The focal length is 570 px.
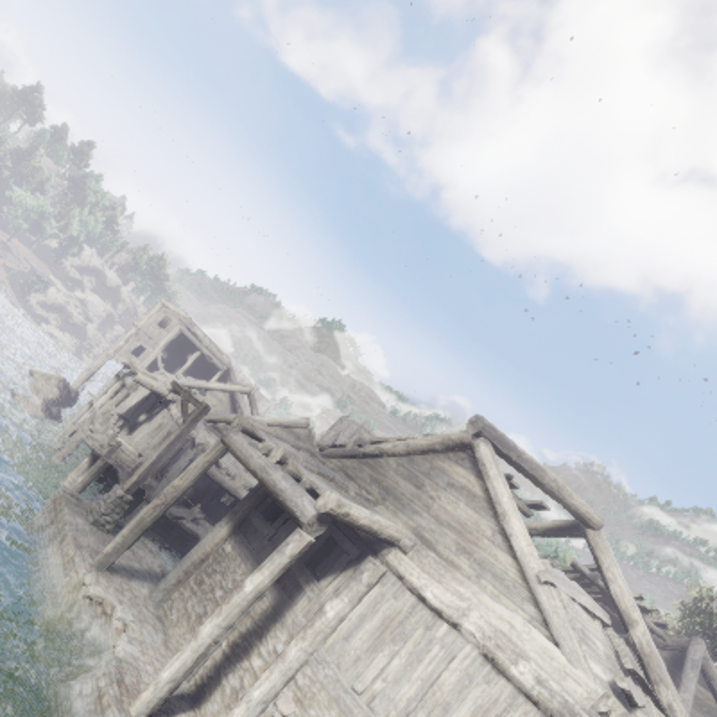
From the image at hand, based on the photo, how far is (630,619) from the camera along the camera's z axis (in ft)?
43.2

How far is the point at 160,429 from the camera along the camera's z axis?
1003 inches

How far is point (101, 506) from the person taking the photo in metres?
15.7

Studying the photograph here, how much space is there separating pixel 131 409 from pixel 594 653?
28.2m

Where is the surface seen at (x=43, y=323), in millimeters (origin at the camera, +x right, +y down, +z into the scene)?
(-38143, -4161, 64661)

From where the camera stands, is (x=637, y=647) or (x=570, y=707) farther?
(x=637, y=647)

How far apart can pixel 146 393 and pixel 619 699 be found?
94.4 ft

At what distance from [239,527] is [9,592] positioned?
5.75 metres

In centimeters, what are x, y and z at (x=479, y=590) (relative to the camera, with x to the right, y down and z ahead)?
(208, 419, 1049)

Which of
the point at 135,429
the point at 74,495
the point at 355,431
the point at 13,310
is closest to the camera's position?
the point at 74,495

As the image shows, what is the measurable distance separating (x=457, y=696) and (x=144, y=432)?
69.1 ft

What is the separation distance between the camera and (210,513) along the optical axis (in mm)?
23890

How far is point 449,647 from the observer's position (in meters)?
10.0

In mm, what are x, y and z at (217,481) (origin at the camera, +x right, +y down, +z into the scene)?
(-5620, 4883, 21751)

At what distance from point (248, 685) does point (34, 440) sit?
58.5 feet

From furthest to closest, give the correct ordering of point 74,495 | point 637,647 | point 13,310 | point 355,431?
point 13,310, point 355,431, point 74,495, point 637,647

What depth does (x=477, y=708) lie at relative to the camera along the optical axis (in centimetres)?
913

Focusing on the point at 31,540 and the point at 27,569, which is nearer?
the point at 27,569

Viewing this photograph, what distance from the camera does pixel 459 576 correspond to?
10.9 metres

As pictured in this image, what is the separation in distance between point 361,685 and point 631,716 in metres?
4.29

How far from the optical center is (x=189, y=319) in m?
41.4

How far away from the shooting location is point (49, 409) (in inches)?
1246

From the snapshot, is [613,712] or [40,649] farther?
[40,649]
